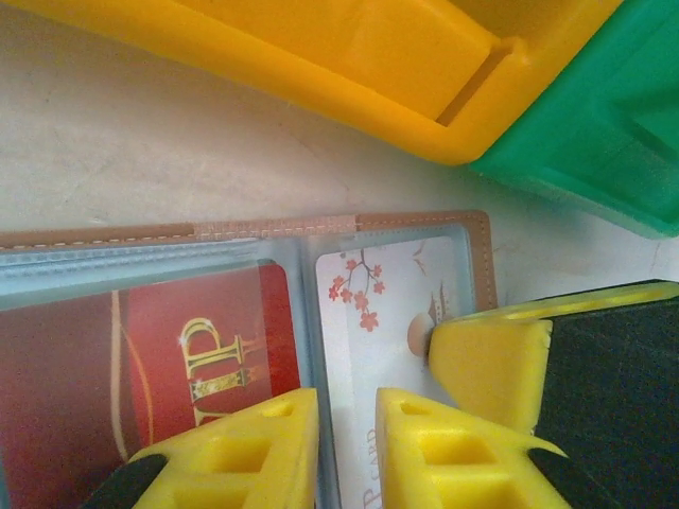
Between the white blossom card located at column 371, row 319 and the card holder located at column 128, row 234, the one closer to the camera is the card holder.
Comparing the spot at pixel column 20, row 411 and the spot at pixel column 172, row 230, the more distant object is the spot at pixel column 172, row 230.
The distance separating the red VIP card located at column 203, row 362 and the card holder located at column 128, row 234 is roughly 3.1 cm.
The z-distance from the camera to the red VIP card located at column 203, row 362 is 8.4 cm.
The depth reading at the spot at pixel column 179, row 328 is 8.2 cm.
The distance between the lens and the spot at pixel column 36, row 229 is 7.8 cm.
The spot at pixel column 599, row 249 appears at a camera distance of 19.4 cm.
